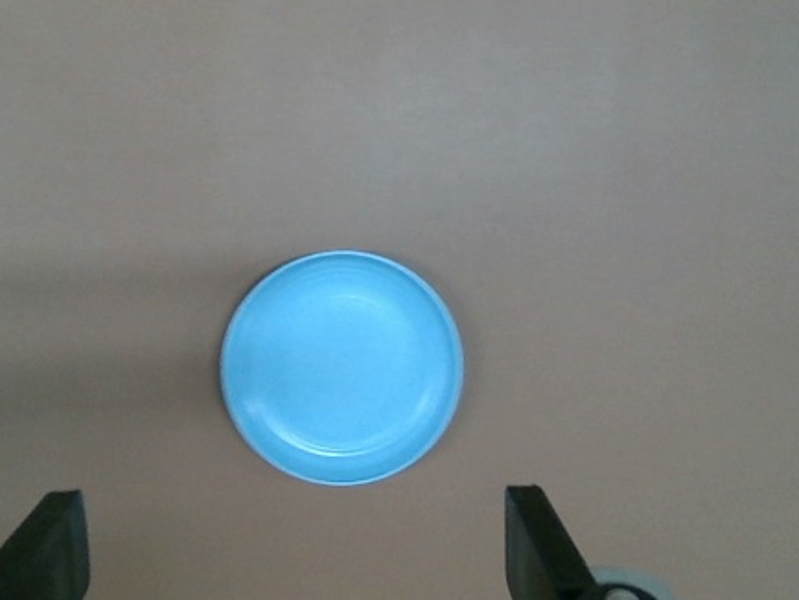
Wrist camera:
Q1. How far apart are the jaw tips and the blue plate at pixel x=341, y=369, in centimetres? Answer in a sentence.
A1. Right now, the blue plate at pixel x=341, y=369 is 44.3 centimetres from the gripper tips.

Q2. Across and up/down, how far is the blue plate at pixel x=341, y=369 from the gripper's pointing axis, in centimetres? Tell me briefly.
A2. Move the gripper 1.2 centimetres right and 10.1 centimetres down.

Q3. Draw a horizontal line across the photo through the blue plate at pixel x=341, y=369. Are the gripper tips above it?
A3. No.

